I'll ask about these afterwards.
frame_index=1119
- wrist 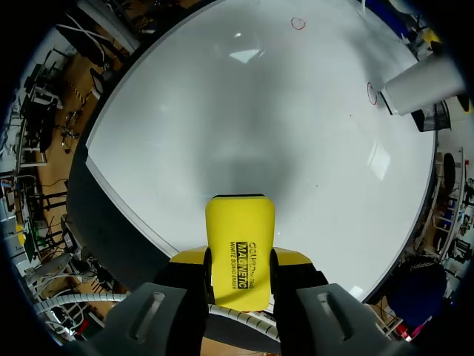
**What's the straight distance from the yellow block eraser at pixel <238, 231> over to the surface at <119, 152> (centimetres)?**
18.3 centimetres

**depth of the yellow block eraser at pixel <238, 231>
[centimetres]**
9.6 centimetres

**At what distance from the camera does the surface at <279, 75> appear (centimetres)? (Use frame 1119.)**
14.7 centimetres

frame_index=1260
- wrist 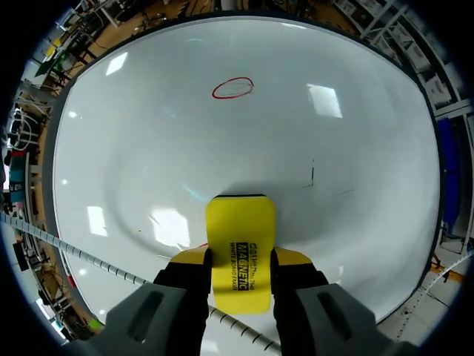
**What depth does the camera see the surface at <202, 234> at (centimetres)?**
13.1 centimetres

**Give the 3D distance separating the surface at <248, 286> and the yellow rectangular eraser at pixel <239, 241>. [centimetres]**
3.7 centimetres

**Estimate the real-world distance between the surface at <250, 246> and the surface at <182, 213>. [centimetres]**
7.0 centimetres

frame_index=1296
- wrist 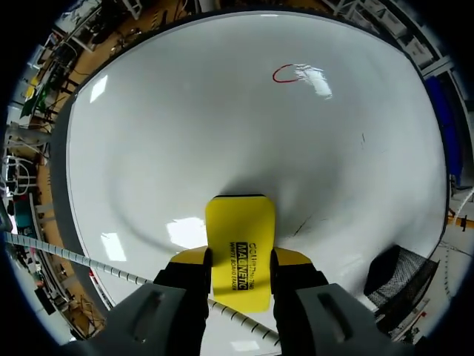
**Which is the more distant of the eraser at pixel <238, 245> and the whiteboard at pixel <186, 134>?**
the whiteboard

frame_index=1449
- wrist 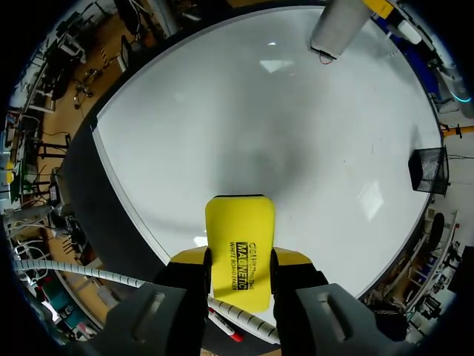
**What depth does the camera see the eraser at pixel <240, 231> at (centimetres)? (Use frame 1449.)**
10.4 centimetres

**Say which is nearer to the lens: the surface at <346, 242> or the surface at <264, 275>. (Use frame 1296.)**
the surface at <264, 275>

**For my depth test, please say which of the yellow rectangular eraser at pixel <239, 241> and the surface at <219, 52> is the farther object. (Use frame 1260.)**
the surface at <219, 52>

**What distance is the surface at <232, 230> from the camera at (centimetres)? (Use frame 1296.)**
9.7 centimetres

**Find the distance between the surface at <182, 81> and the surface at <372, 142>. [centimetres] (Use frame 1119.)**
25.5 centimetres

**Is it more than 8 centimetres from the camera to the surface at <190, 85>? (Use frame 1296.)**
yes

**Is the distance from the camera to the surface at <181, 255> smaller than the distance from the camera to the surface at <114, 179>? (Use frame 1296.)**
yes

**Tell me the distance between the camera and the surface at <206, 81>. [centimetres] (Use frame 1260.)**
13.2 centimetres

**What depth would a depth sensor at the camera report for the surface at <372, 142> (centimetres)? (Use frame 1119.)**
15.1 centimetres

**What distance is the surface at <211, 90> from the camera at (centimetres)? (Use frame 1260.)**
13.2 centimetres

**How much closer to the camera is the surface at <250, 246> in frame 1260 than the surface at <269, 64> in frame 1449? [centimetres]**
7.0 centimetres

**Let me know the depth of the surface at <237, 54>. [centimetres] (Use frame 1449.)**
16.4 centimetres

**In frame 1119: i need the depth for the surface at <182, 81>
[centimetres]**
14.9 centimetres

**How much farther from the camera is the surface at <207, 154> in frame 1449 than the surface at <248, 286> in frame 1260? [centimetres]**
7.8 centimetres

